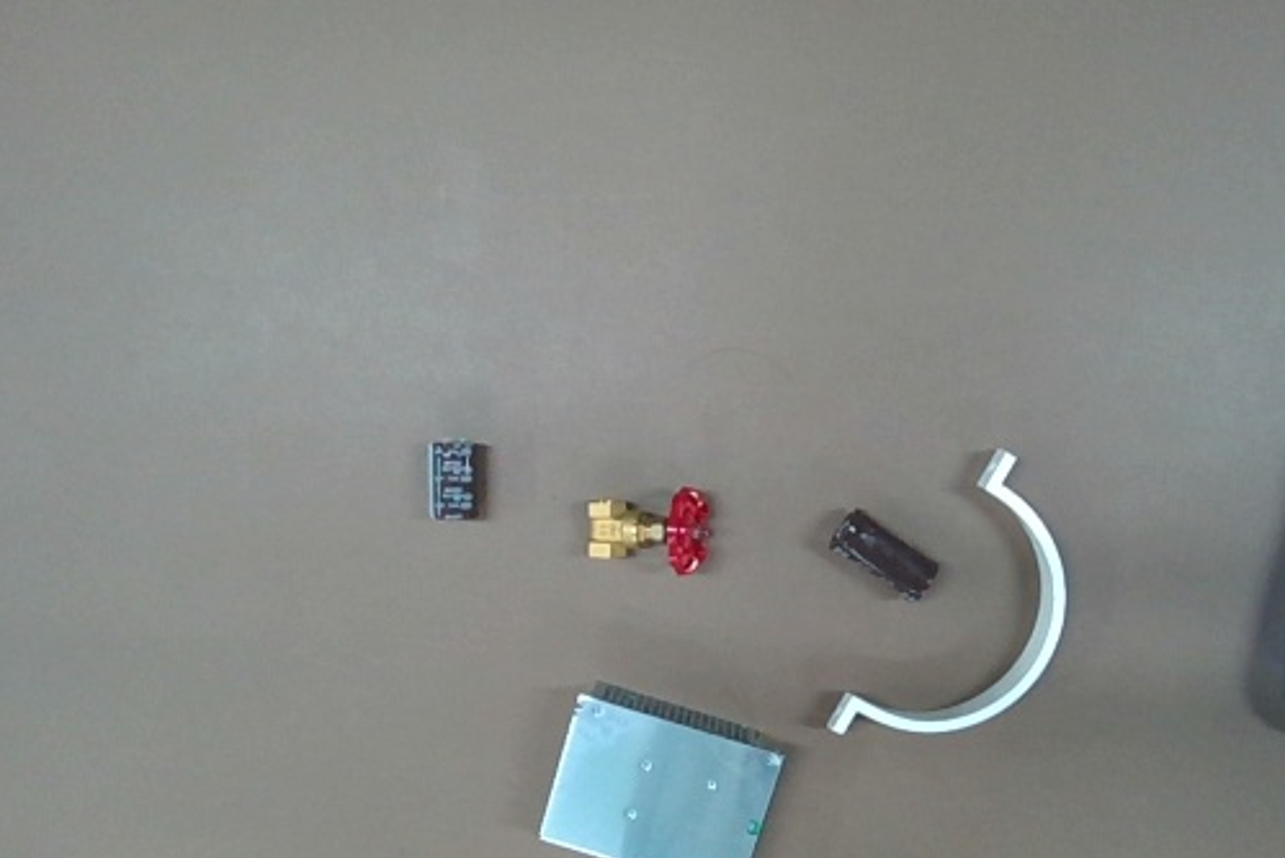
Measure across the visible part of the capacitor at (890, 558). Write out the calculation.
Physical size ≈ 6.6 cm
Opposite edges: (838, 525), (932, 585)
Size in the image = √((932 - 838)² + (585 - 525)²) = 112 px
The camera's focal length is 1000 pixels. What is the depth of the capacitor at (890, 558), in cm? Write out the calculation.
Distance from the camera = focal length · physical size / size in the image = 1000 · 6.6 / 112 = 58.9 cm
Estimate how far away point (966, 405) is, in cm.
60.6
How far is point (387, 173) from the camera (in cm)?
60.1
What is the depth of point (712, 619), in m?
0.633
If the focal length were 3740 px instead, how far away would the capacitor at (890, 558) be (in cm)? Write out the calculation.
Distance from the camera = focal length · physical size / size in the image = 3740 · 6.6 / 112 = 220.4 cm
